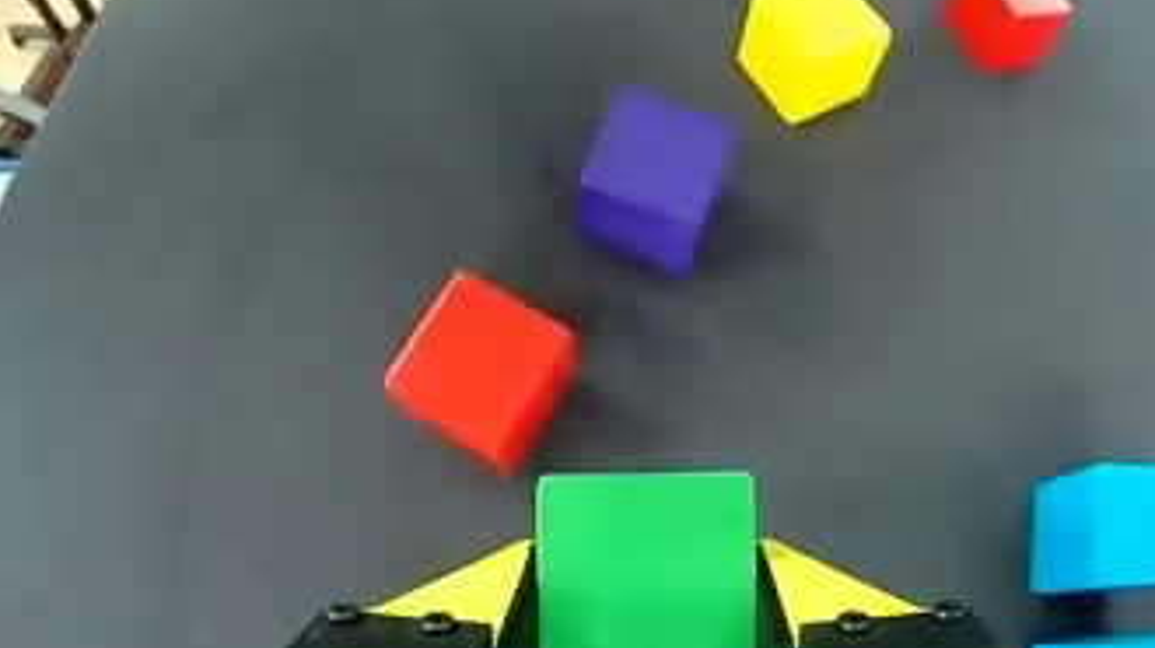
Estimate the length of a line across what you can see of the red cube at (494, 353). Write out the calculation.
Real size ≈ 3.3 cm
Edges: (444, 435), (527, 301)
Size in the image = √((527 - 444)² + (435 - 301)²) = 158 px
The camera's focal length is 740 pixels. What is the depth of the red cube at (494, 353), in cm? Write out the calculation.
Distance from the camera = focal length · real size / size in the image = 740 · 3.3 / 158 = 15.5 cm
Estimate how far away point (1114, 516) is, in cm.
14.5
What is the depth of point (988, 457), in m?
0.180
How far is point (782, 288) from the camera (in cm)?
19.4
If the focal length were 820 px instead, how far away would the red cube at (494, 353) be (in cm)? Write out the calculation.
Distance from the camera = focal length · real size / size in the image = 820 · 3.3 / 158 = 17.1 cm
